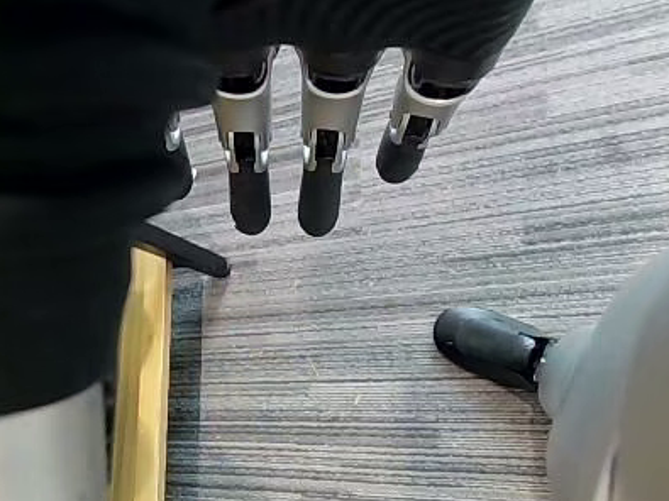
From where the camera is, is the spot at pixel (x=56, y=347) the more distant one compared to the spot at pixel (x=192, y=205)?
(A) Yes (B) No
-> (B)
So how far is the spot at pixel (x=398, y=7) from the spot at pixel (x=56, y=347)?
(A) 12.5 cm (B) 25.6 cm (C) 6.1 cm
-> (C)
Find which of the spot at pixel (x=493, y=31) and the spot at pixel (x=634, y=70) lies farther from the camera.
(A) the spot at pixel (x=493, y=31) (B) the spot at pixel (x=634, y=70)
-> (B)
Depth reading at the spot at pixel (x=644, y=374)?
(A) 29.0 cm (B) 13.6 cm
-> (B)
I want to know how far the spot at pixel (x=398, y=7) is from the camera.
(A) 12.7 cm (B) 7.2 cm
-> (B)
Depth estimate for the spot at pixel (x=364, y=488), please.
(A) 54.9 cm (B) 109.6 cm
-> (A)
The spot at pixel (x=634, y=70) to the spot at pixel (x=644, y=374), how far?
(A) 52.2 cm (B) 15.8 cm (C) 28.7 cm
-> (A)
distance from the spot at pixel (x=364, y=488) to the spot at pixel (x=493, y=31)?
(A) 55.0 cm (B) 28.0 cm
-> (A)
